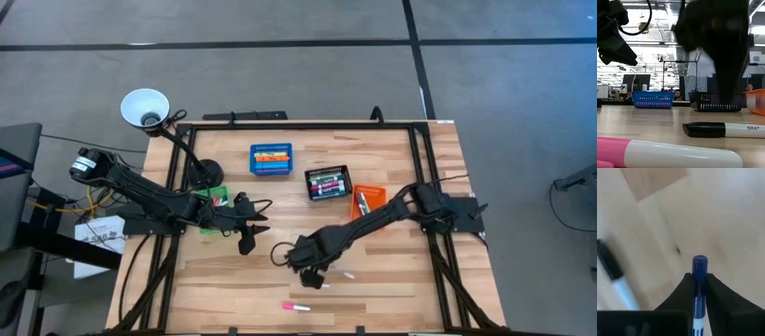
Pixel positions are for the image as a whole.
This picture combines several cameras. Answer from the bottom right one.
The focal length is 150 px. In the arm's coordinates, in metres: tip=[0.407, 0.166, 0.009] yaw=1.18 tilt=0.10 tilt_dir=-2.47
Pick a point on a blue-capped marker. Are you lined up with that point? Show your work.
Blue-capped marker: pixel (698, 273)
Where the gripper would land: (699, 267)
Offset right in the picture ~ -0.001 m
Offset up in the picture ~ 0.007 m (measured in the arm's xy plane; from this camera angle, the point appears below the landing spot)
Picture right, in the arm's axes = (cos(yaw), sin(yaw)) = (cos(1.18), sin(1.18)) = (0.381, 0.925)
Picture up, in the arm's axes = (-sin(yaw), cos(yaw)) = (-0.925, 0.381)
Move = offset right * picture right + offset up * picture up = -0.001 * (0.381, 0.925) + 0.007 * (-0.925, 0.381) = (-0.007, 0.002) m
Target = tip + move = (0.407, 0.166) + (-0.007, 0.002) = (0.400, 0.168) m
Length of the move = sqrt((-0.007)**2 + 0.002**2) = 0.007 m
Lined up (within 0.02 m)? 0.007 < 0.02, so yes
